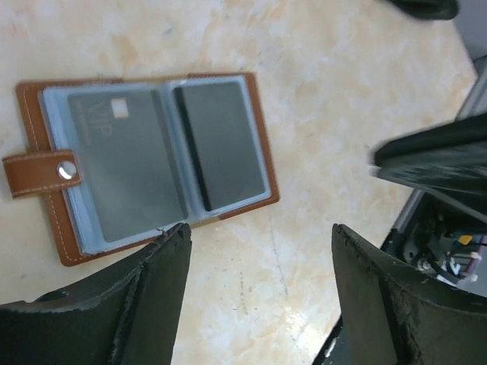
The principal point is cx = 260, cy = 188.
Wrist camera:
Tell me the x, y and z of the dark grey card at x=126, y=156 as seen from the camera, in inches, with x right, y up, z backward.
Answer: -3.1, 0.7, -7.9
